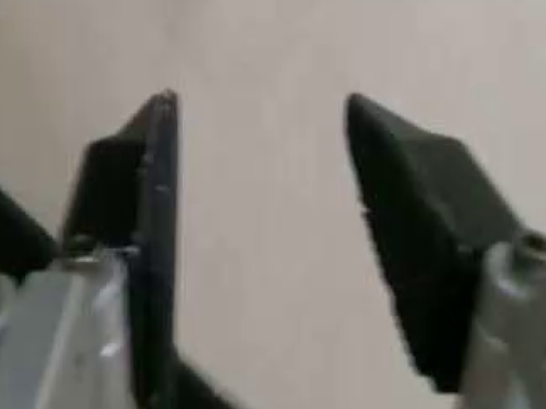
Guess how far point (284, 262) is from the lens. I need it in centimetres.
38.0 centimetres

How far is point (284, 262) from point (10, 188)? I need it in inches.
8.2 inches

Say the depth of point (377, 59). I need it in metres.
0.331 metres

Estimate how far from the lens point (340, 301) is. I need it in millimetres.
383 millimetres

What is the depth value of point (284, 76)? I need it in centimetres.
34.1 centimetres

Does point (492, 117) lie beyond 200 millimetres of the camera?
yes

